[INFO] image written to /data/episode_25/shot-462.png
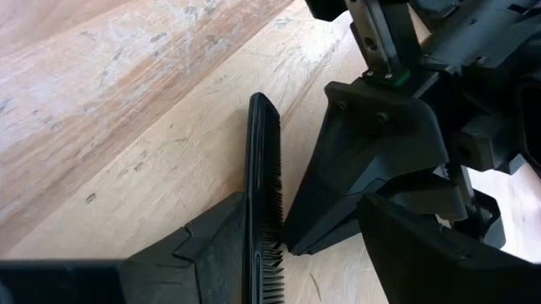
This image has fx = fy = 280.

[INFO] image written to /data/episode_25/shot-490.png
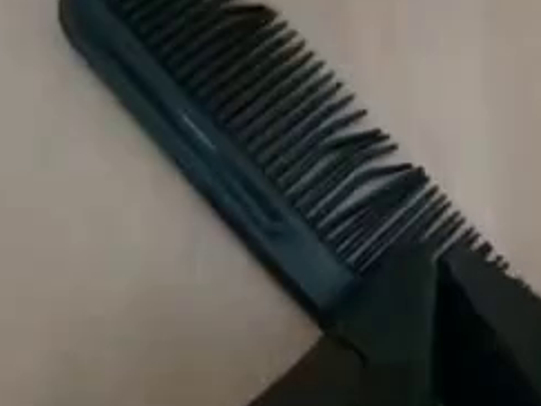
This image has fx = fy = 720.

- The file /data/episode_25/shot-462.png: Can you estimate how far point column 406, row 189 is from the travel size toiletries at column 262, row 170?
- 6.7 cm.
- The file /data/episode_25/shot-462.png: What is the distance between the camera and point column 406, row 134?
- 11.4 cm.
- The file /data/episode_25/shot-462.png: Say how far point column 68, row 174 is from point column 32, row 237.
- 1.9 cm.
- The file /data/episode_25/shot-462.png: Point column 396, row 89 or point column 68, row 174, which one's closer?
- Point column 68, row 174.
